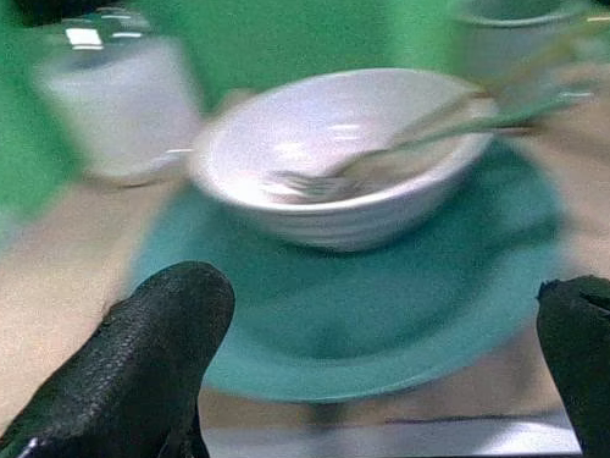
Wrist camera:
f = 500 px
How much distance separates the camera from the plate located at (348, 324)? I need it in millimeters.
around 241 millimeters
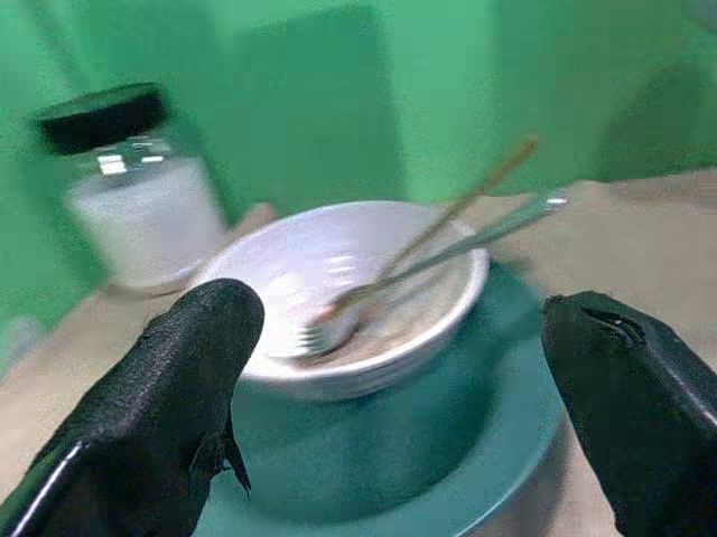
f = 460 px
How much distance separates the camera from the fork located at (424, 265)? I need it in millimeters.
around 256 millimeters
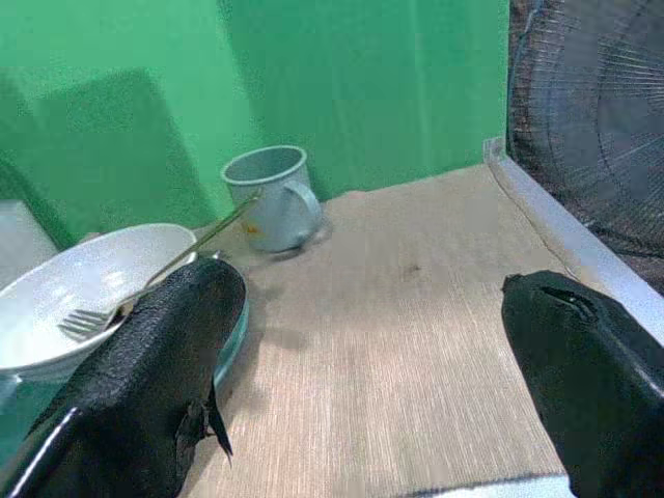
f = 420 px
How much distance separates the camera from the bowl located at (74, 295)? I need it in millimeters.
around 326 millimeters
